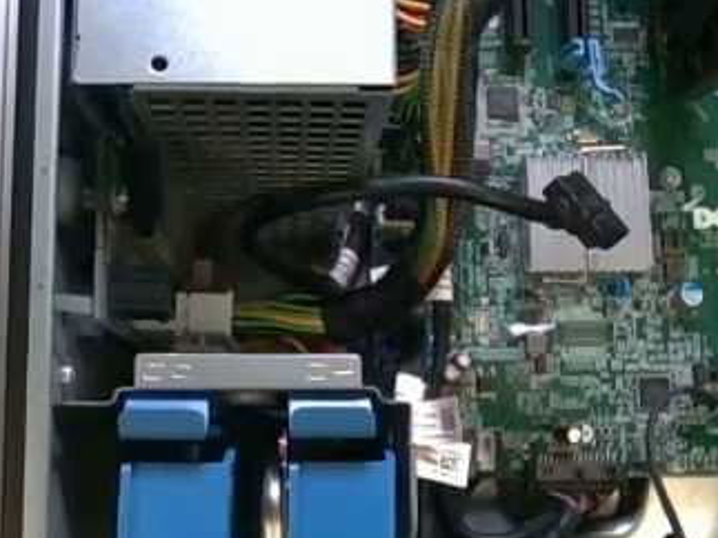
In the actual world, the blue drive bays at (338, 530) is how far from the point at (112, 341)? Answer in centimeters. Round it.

About 6 cm, straight-line.

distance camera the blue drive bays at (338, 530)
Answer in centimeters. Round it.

Its depth is about 17 cm.

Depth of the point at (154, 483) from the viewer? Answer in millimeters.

About 164 mm.

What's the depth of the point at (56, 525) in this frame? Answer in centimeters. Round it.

Estimated at 16 cm.

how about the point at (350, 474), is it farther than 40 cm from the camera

No.

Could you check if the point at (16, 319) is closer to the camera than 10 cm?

No.

